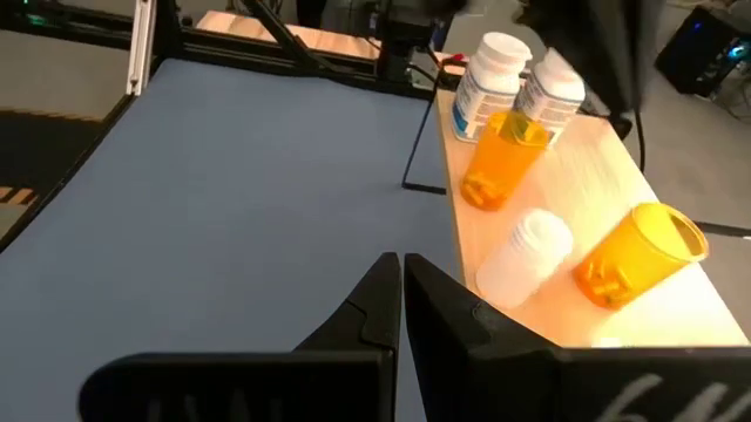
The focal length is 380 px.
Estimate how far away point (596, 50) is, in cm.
19.8
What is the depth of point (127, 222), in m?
0.39
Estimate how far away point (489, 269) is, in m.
0.22
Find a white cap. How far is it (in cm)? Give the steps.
Pixel: (505, 48)
Edges: (482, 40), (524, 61)
Span in the image = √((524 − 482)² + (61 − 40)²) = 47 px
True span ≈ 3.6 cm
Depth = focal length × true span ÷ span in the image = 380 × 3.6 ÷ 47 = 29.1 cm
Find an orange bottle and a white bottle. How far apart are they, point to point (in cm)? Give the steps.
Orange bottle: at (514, 138), depth ≈ 25.3 cm
White bottle: at (488, 86), depth ≈ 30.1 cm
Offset in the image plane ≈ 5.0 cm
Depth offset = 30.1 − 25.3 = 4.8 cm
Straight-line distance = √(offset in the image plane² + depth offset²) = √(5.0² + 4.8²) = 6.9 cm
